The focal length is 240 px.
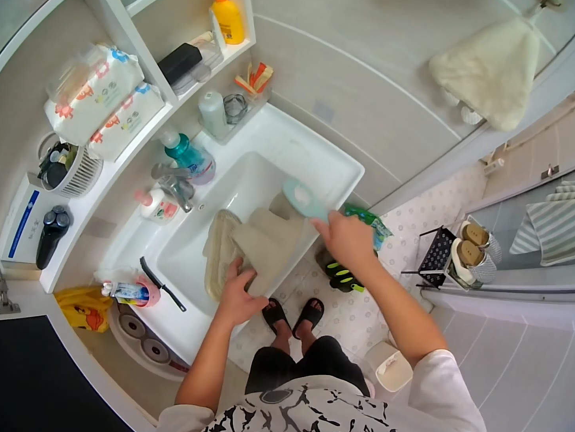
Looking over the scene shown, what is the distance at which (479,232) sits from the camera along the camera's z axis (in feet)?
2.74

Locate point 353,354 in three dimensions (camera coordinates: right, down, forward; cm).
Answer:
(44.5, 90.1, 137.2)

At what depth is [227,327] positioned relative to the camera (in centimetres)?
43.3

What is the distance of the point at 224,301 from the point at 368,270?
0.28m

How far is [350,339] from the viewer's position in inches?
54.60

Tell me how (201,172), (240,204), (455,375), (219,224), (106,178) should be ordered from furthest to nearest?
(240,204), (219,224), (201,172), (106,178), (455,375)

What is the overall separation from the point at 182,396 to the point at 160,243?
49.5 centimetres

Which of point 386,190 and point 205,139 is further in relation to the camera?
point 386,190

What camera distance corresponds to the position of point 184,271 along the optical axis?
0.77 meters

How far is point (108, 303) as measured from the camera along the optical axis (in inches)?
25.41

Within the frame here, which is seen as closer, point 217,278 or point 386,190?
point 217,278

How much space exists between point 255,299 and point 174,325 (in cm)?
36.5

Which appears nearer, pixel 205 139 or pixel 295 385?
pixel 295 385

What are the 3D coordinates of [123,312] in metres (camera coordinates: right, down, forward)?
(-0.600, 0.355, 0.697)

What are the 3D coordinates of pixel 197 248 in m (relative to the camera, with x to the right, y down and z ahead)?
(-0.307, 0.112, 0.794)

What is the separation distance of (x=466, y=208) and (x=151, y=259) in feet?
6.97

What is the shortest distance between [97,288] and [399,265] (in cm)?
168.0

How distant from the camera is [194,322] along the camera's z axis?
647 millimetres

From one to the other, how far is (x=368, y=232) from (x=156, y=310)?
645 millimetres

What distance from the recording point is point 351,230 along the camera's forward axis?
1.450ft

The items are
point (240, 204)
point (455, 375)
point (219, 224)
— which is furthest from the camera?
point (240, 204)

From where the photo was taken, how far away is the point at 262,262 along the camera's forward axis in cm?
47.8

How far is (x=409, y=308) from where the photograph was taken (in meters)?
0.37
